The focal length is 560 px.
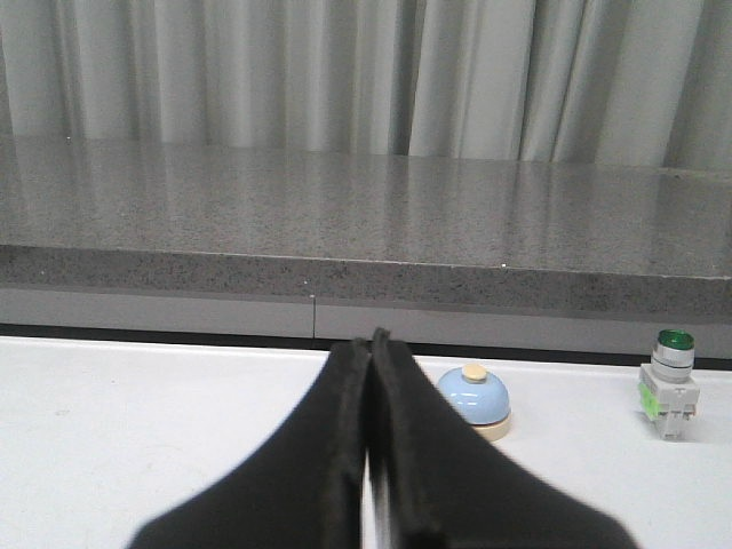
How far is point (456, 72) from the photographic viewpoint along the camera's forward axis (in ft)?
3.609

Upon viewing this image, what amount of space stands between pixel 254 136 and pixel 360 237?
617 mm

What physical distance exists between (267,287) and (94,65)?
2.661 feet

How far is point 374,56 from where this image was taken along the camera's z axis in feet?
3.555

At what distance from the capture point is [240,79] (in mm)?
1081

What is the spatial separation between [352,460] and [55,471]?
0.388 m

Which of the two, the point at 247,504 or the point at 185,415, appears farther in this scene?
the point at 185,415

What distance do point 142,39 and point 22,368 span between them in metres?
0.797

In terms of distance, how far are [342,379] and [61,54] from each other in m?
1.262

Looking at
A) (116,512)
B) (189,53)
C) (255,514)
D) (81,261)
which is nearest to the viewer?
(255,514)

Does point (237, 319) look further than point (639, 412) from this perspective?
Yes

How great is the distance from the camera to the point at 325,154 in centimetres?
109.9

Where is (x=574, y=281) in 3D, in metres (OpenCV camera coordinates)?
(0.191, 0.030, 0.517)

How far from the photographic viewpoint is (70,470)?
0.384 m

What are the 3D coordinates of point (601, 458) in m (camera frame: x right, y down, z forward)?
(0.173, 0.154, 0.417)

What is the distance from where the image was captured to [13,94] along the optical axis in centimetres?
111.9

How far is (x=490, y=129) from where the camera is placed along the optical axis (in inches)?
43.52

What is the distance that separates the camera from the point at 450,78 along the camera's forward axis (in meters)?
1.100

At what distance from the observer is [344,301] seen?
536 mm

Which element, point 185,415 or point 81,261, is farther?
point 81,261

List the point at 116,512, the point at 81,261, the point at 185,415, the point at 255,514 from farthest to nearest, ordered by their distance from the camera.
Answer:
the point at 81,261
the point at 185,415
the point at 116,512
the point at 255,514

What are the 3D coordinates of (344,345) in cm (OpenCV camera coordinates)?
(-0.5, 2.1, 12.0)

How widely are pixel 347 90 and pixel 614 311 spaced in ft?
2.485
